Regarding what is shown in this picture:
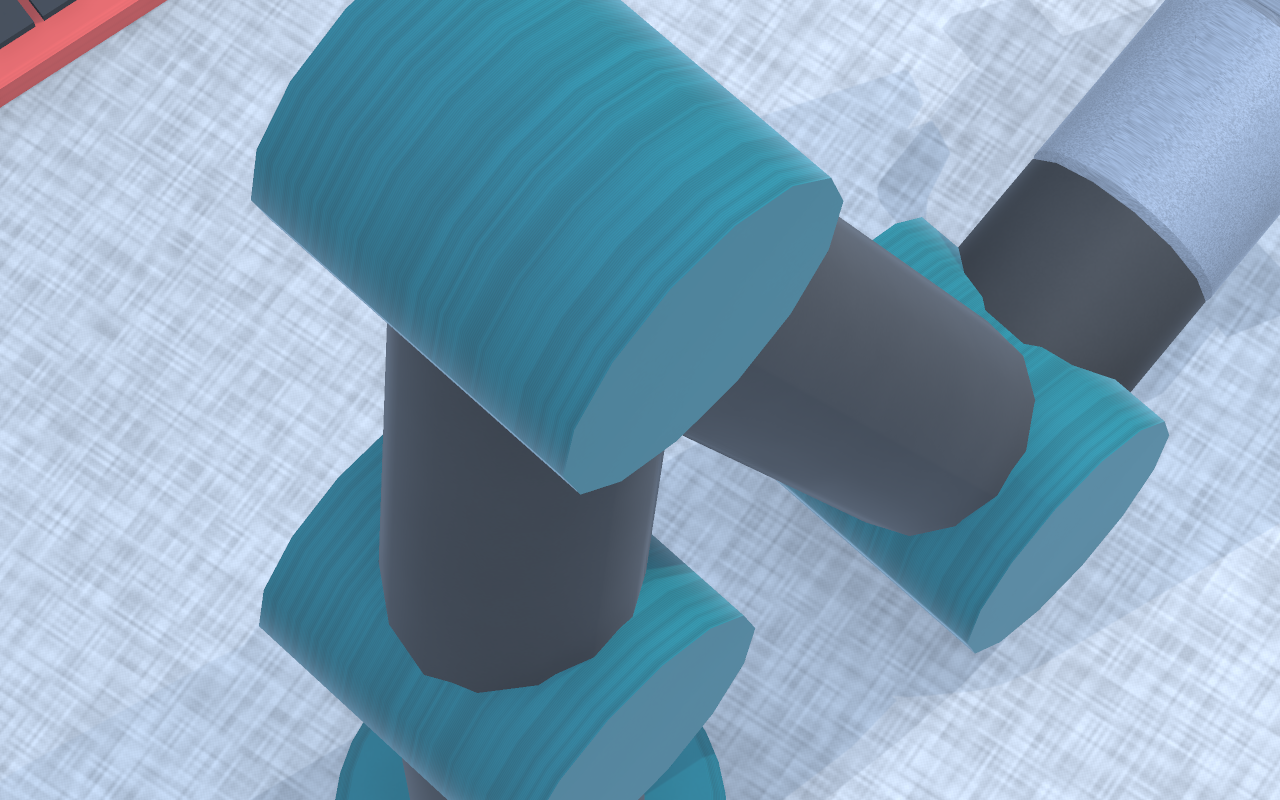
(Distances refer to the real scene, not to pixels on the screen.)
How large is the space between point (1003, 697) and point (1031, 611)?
0.034 metres

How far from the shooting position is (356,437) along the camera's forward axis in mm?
1313

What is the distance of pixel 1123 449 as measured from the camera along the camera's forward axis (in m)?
1.208

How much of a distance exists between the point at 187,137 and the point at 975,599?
28.5 cm

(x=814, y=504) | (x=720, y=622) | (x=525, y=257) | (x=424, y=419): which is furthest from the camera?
(x=814, y=504)

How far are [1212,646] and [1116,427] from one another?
0.104m

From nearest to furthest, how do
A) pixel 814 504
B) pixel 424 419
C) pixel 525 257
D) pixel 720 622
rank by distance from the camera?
pixel 525 257, pixel 424 419, pixel 720 622, pixel 814 504

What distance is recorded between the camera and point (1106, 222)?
1225mm

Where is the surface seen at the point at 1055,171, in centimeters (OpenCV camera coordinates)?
(10.8, -5.9, 123.6)

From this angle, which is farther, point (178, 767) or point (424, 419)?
point (178, 767)

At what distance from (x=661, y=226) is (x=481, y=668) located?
0.199 metres

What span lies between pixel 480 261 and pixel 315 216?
0.132 ft

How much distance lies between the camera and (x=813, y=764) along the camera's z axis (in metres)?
1.275

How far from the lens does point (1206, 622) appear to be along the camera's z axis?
128.8 cm

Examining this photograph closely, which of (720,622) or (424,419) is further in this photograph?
(720,622)

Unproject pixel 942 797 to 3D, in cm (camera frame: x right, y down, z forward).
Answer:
(8.1, 10.6, 127.1)

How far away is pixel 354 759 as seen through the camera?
1.242 m

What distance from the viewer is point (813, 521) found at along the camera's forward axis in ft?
4.269

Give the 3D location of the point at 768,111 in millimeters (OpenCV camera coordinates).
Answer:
(36, -82, 1349)

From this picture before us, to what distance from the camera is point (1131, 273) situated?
1224 millimetres

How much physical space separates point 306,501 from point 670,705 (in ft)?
0.795

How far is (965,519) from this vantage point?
1201 mm
